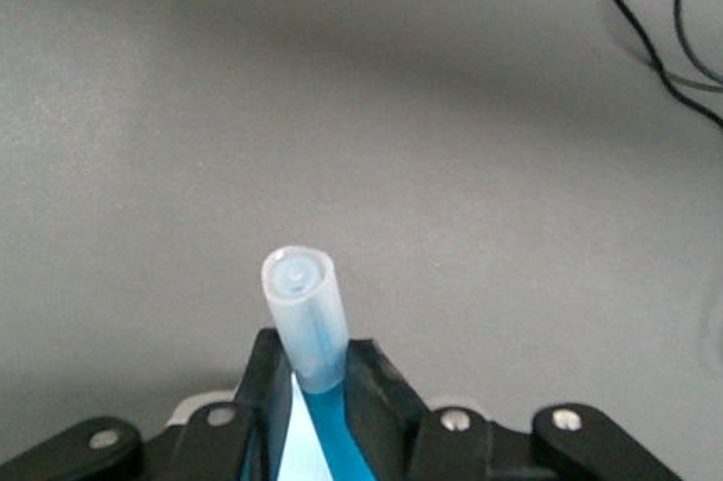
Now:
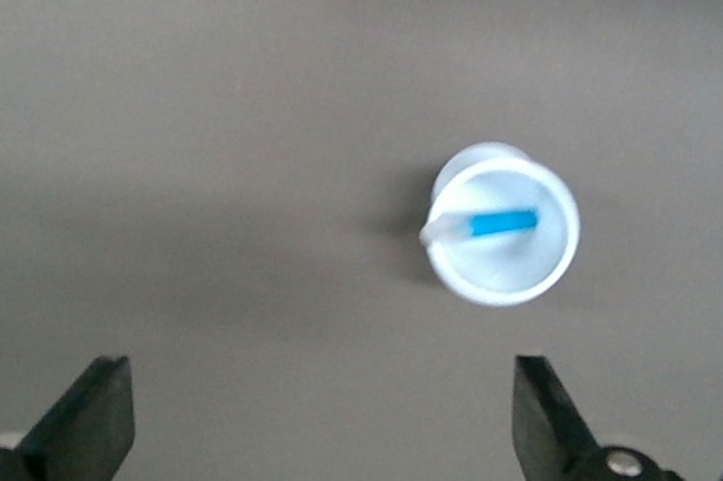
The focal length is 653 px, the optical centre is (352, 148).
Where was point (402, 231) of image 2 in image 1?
hidden
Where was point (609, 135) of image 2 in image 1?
[464, 338]
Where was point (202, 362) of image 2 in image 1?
out of view
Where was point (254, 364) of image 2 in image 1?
out of view
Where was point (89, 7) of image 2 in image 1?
out of view
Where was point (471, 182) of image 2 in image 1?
hidden
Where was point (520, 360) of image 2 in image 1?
on the gripper
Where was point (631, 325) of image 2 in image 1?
out of view
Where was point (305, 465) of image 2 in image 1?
out of view
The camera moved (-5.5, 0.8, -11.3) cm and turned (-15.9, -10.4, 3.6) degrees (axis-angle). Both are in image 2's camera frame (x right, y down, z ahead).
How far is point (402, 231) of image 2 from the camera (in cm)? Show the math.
In image 1: hidden, so can't triangulate
Estimated depth ≈ 50.0 cm
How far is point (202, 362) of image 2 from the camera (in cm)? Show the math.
In image 1: out of view, so can't triangulate
Estimated depth ≈ 52.4 cm
